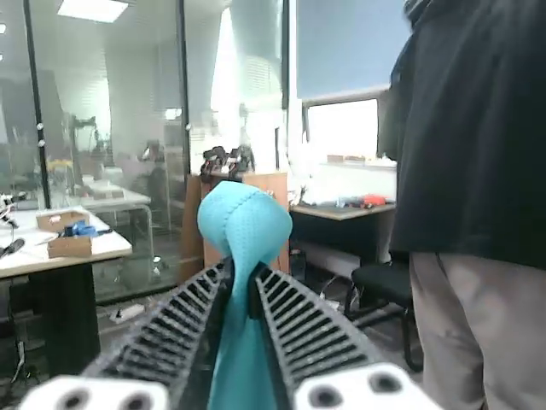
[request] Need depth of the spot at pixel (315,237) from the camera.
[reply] Approximately 114.4 in
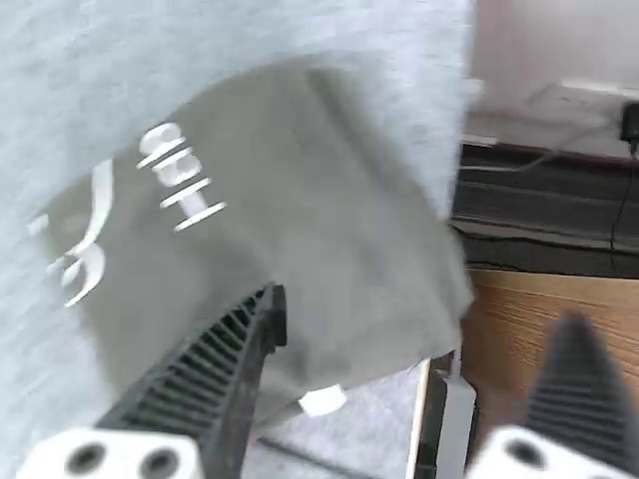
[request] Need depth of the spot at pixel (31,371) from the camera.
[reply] Approximately 9.9 in
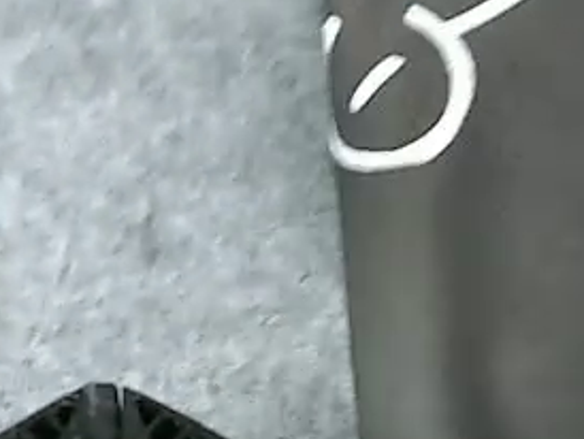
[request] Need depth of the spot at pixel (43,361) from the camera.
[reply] Approximately 7.0 in
